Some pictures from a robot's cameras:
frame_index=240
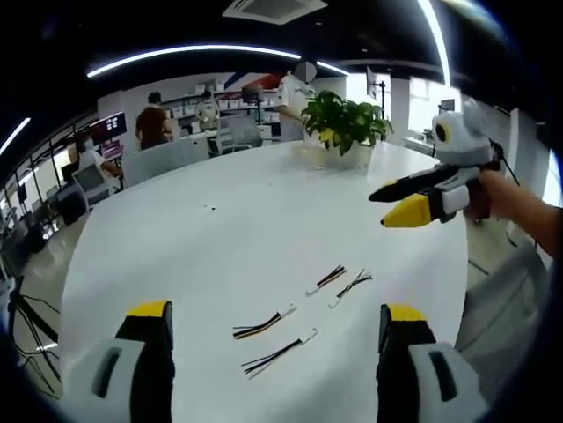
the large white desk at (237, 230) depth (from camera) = 15.4 in
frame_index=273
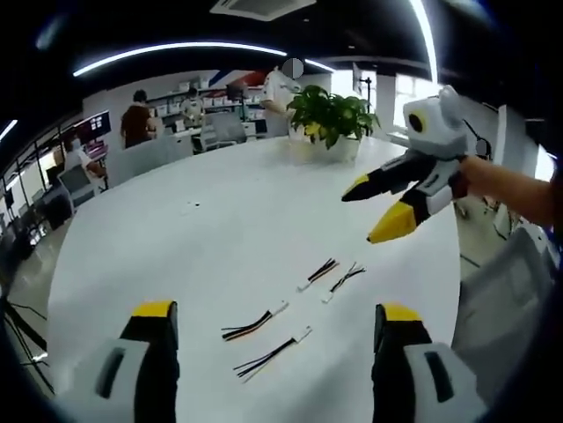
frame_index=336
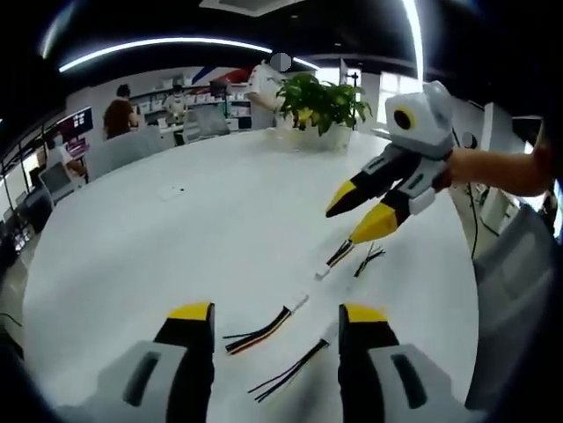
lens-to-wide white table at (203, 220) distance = 11.0 in
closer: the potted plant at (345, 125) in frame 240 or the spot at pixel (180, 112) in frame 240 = The potted plant at (345, 125) in frame 240
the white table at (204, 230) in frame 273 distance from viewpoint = 14.0 in
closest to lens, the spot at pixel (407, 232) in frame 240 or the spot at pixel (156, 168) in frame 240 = The spot at pixel (407, 232) in frame 240
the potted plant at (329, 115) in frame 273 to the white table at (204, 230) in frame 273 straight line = 23.4 in
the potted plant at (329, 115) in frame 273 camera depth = 23.9 in
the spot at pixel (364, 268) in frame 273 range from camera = 10.6 in
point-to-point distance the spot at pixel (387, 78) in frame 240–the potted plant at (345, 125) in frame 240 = 231.3 in
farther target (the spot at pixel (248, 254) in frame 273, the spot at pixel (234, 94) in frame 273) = The spot at pixel (234, 94) in frame 273
